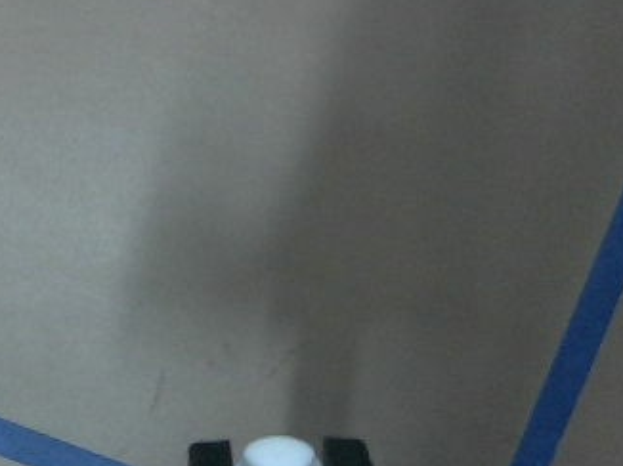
From the look of it, the point at (44, 121) is 22.5 cm from the camera.
The distance of the point at (44, 121) from the point at (557, 423) is about 15.8 cm.
The image puts the point at (130, 73) at a depth of 22.5 cm.
The distance of the point at (29, 153) from the point at (130, 73) is about 3.4 cm.
The point at (417, 235) appears at a camera distance of 23.8 cm.
A string stretched from the point at (163, 424) to the point at (417, 235) would measure 8.5 cm.
